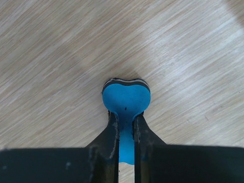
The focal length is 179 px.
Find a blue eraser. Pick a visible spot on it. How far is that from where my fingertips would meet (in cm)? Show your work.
Where the fingertips would meet: pixel (129, 116), depth ≈ 14.9 cm
Blue eraser: pixel (125, 97), depth ≈ 13.0 cm
Ahead = object depth − fingertip depth = 13.0 − 14.9 = -1.9 cm
Right of the fingertips ≈ -0.2 cm
Down from the fingertips ≈ -1.5 cm
Total distance = √(ahead² + right² + down²) = √((-1.9)² + (-0.2)² + (-1.5)²) = 2.4 cm
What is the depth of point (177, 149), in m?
0.035
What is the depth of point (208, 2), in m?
0.129
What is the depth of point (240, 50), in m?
0.142
